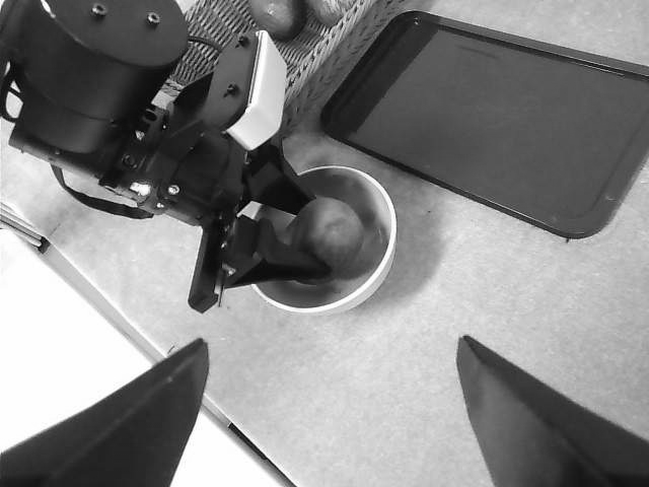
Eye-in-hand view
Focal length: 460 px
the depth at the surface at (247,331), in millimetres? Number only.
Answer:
380
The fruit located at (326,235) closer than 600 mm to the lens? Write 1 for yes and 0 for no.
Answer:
1
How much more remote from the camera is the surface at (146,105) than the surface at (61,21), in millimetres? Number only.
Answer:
52
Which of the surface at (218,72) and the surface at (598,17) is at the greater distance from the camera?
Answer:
surface at (598,17)
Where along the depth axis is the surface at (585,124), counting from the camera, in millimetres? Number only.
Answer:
365
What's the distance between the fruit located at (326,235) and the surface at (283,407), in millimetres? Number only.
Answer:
137
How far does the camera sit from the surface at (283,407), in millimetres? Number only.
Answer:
345
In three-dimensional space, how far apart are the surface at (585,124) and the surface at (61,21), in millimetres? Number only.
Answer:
359
